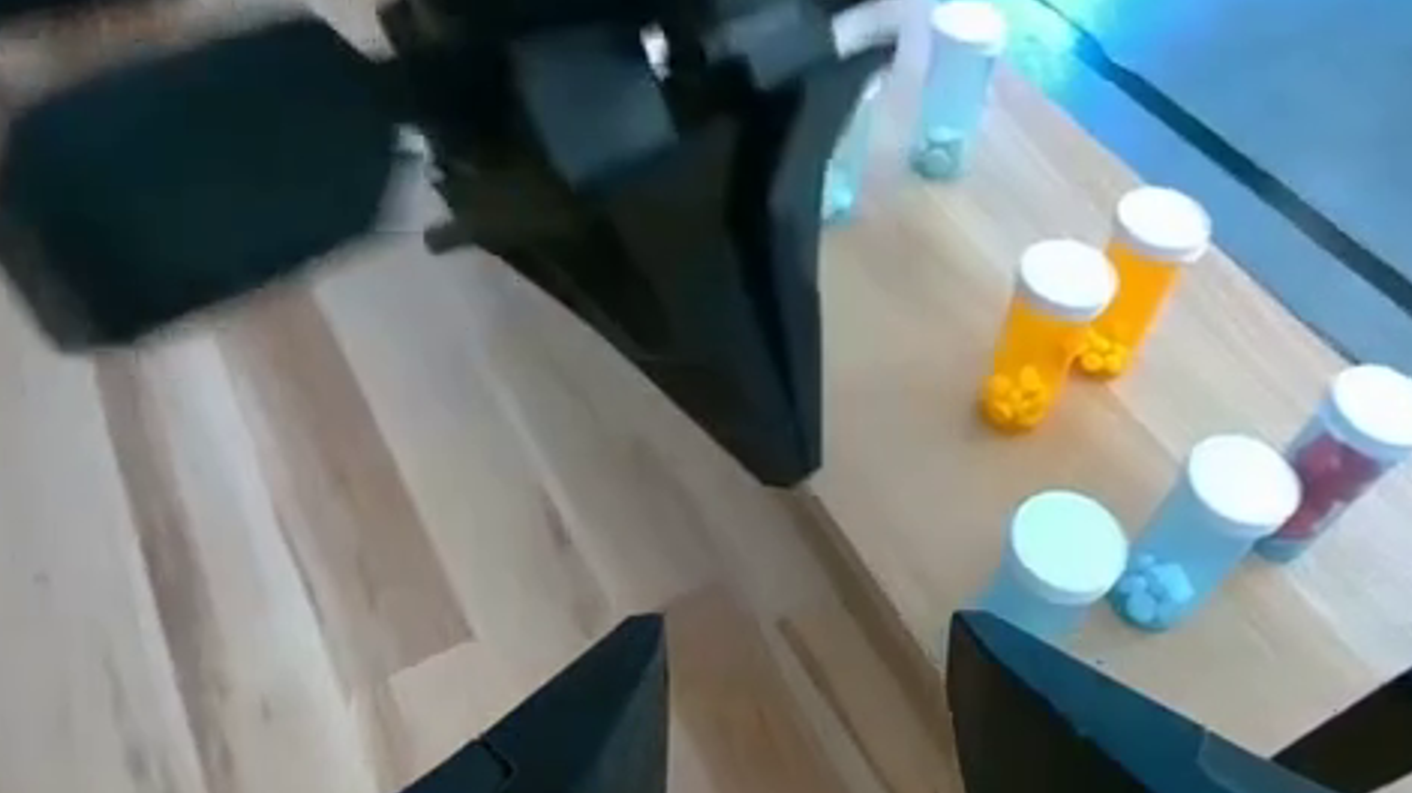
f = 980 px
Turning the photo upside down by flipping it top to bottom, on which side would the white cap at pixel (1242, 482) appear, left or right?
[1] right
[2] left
1

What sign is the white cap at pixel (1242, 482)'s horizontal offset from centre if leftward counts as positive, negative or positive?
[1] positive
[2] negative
2

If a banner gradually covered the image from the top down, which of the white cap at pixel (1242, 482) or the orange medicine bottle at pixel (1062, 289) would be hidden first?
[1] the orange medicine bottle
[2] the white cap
1

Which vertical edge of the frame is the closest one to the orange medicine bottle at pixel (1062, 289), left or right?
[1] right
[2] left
1

